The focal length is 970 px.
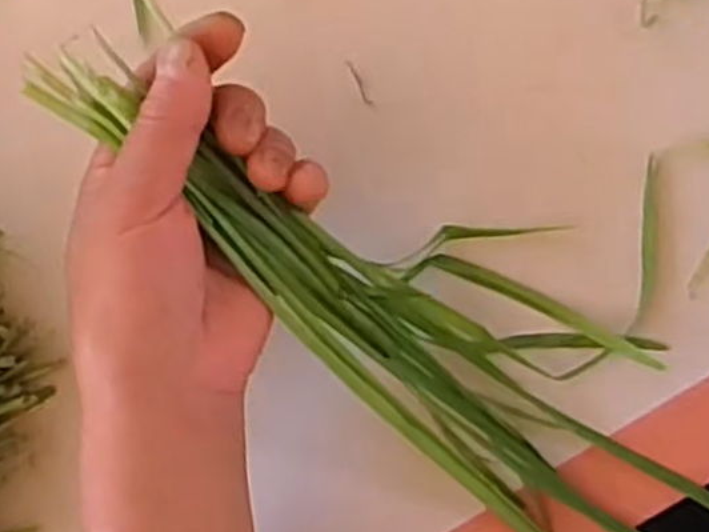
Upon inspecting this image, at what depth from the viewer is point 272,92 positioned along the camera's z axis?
15.27 inches

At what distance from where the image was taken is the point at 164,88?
0.309 m

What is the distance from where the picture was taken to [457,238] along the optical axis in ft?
1.227

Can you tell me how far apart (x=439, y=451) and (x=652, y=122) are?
0.148 meters

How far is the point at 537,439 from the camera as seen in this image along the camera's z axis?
35.9 centimetres

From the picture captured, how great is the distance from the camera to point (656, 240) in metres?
0.360

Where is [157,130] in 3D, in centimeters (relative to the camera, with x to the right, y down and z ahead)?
(-6.0, -4.2, 30.6)

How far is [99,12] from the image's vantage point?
1.352 feet

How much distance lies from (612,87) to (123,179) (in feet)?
0.613

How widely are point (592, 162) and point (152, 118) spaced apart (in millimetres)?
167

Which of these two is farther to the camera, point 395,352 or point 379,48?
point 379,48

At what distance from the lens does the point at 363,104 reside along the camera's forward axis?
389 millimetres

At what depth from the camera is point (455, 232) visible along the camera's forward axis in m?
0.374

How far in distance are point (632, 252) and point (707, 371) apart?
52 millimetres

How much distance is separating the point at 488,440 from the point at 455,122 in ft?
0.411

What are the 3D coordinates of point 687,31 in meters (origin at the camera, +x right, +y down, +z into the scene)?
(0.126, -0.089, 0.364)

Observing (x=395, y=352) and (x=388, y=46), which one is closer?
(x=395, y=352)

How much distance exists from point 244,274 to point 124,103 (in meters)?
0.067

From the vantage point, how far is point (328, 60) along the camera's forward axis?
390 millimetres

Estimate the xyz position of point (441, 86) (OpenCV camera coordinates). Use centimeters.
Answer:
(3.5, -7.1, 38.7)
